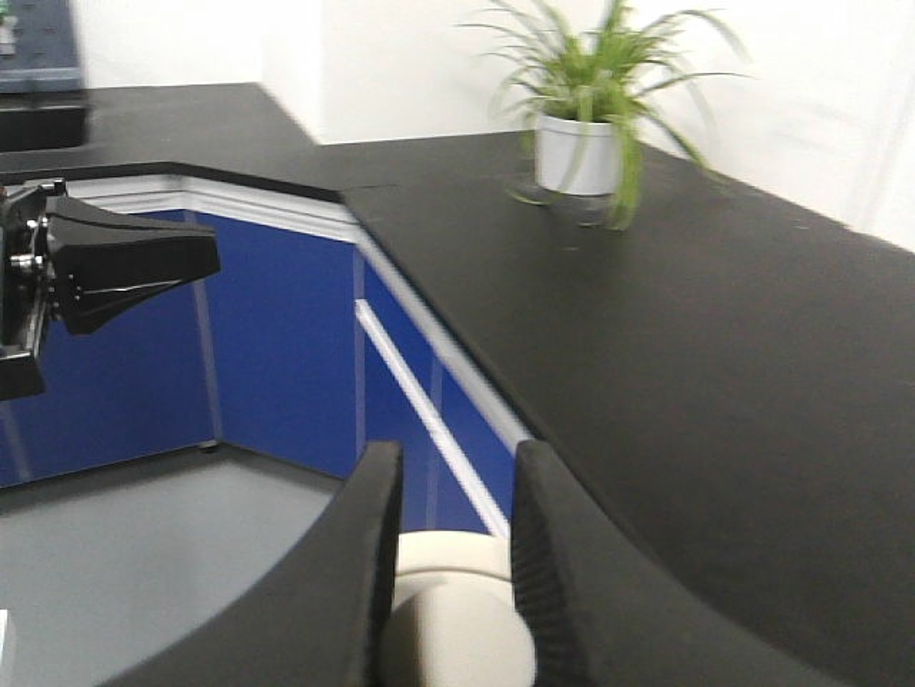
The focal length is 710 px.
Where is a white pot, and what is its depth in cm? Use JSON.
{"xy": [576, 153], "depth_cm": 115.3}
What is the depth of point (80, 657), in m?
1.259
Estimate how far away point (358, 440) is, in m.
1.502
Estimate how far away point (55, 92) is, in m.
1.786
